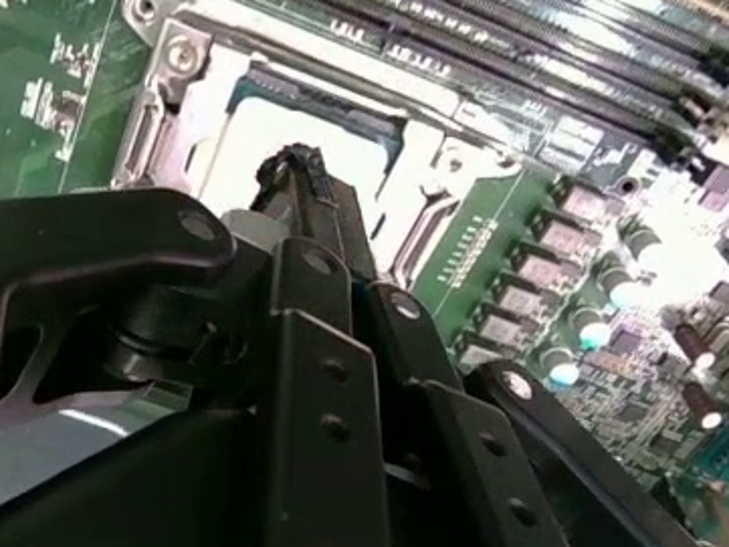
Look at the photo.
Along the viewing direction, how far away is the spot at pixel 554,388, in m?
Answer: Around 0.246 m
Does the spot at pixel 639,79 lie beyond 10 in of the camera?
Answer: No
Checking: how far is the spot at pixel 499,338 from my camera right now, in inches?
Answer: Around 9.0 in
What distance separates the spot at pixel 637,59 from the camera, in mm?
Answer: Around 193 mm
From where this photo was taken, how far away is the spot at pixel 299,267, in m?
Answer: Around 0.118 m
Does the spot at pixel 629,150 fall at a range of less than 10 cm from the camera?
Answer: No
